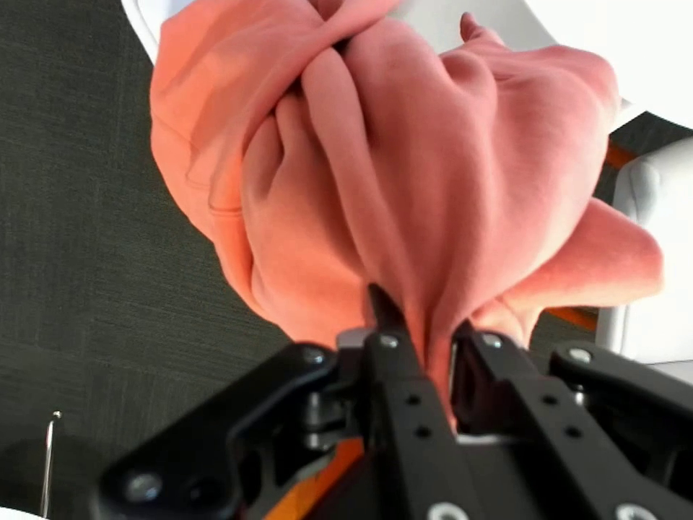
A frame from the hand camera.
[INFO] measured depth of the sweater at pixel [422, 159]: 7.0 in
[INFO] farther from camera (the point at [401, 347] vs the point at [369, 61]): the point at [369, 61]
[INFO] range to the point at [83, 297]: 59.3 in
[INFO] the point at [390, 178] z-depth: 7.0 in
[INFO] the point at [390, 178] → the sweater at pixel [422, 159] length: 0.5 in
[INFO] camera depth of the point at [470, 112]: 7.2 in
